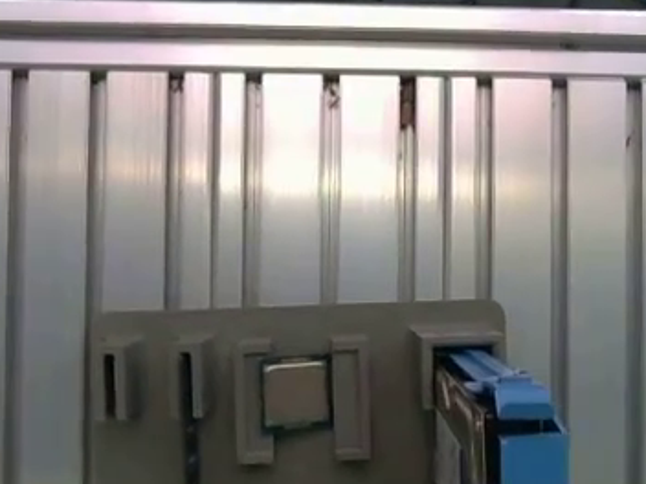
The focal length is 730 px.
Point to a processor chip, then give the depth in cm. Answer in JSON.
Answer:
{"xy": [294, 393], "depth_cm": 35.6}

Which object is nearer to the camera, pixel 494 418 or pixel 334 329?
pixel 494 418

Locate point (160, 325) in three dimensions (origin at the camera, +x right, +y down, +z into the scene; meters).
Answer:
(-0.080, 0.042, 0.370)

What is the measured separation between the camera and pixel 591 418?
368 millimetres

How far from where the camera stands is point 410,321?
1.195 feet

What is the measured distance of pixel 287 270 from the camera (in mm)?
377

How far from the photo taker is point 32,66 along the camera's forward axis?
1.271 ft

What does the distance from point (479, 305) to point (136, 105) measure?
203 mm

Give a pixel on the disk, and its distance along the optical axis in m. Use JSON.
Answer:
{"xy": [496, 448], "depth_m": 0.214}

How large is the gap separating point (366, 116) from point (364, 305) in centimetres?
9.8

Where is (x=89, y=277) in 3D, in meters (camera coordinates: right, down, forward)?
(-0.119, 0.018, 0.383)

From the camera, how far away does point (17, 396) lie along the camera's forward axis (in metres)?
0.383

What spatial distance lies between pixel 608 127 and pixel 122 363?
0.272 meters

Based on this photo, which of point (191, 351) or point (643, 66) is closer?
point (191, 351)

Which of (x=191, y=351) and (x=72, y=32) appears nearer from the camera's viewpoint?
(x=191, y=351)

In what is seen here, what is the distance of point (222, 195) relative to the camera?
379 millimetres

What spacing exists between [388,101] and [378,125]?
0.013 meters

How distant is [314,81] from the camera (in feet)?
1.248

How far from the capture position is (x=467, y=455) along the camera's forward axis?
0.781 feet
